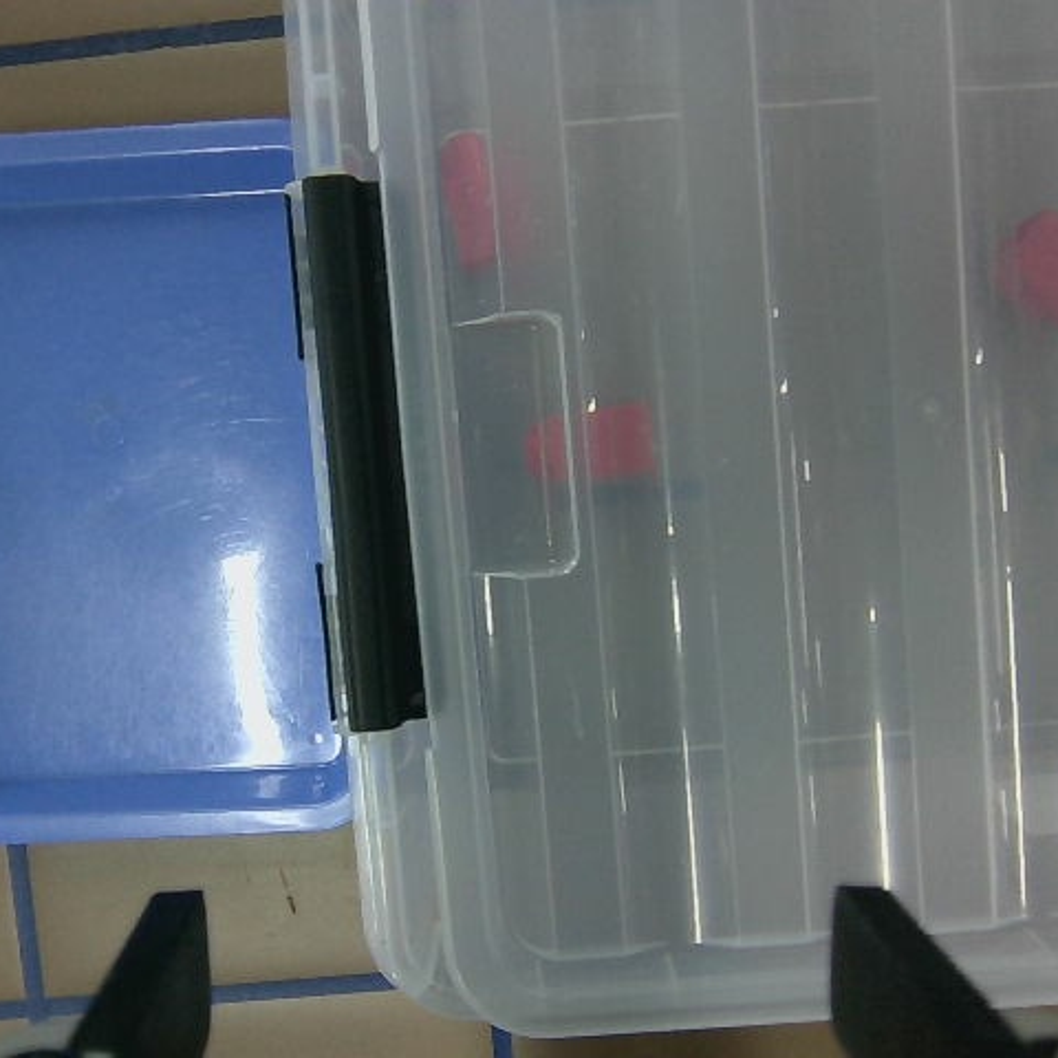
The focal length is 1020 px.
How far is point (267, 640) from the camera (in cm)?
50.9
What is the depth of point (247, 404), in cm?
50.1
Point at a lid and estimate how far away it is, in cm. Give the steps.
Position in the image: (56, 373)
Edge pixels: (36, 135), (99, 836)
Size in the image = √((99 - 36)² + (836 - 135)²) = 704 px
Real size ≈ 33.5 cm
Depth = focal length × real size / size in the image = 1020 × 33.5 / 704 = 48.5 cm
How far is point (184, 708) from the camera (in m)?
0.513
